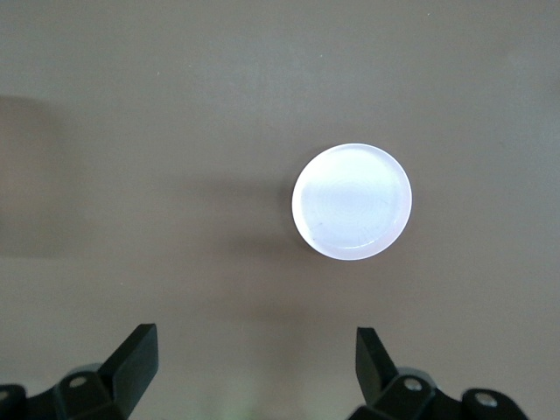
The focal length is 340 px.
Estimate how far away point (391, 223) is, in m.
0.538
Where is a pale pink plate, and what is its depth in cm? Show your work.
Location: (352, 201)
Edge pixels: (291, 202), (411, 202)
Size in the image = 411 - 291 = 120 px
Actual size: about 18.5 cm
Distance from the camera = focal length * actual size / size in the image = 340 * 18.5 / 120 = 52.4 cm
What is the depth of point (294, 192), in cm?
52.3
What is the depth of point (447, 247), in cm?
55.8
